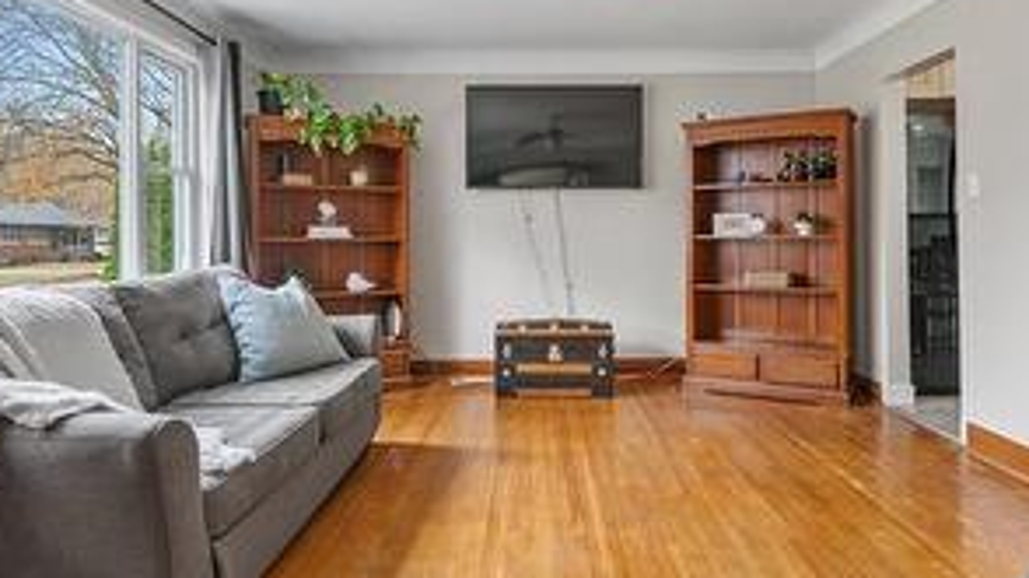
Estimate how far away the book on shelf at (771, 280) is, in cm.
516.4
